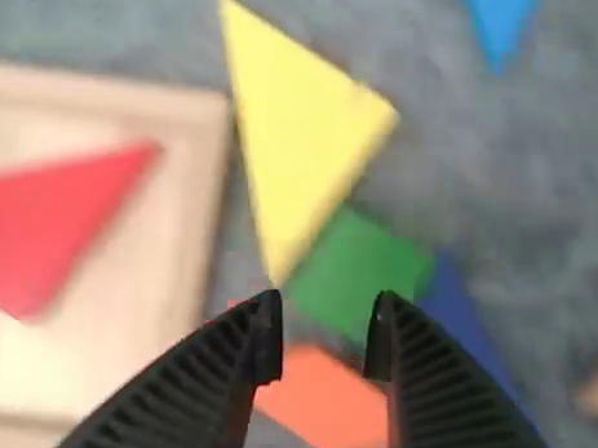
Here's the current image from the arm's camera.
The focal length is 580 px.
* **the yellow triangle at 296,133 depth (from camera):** 18.7 cm
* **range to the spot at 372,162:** 19.4 cm
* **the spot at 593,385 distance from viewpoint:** 18.4 cm
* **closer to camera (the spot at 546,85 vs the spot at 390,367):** the spot at 390,367
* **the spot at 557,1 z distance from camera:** 19.5 cm
